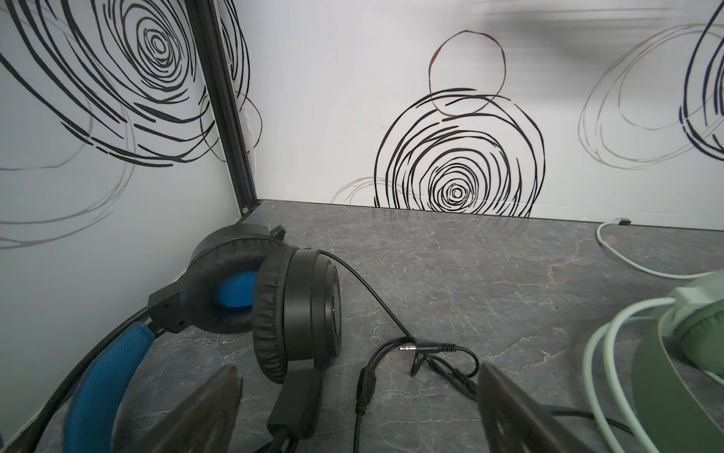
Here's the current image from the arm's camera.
Euclidean distance to the black headphones at pixel x=275, y=302 from fingertips:
0.096 metres
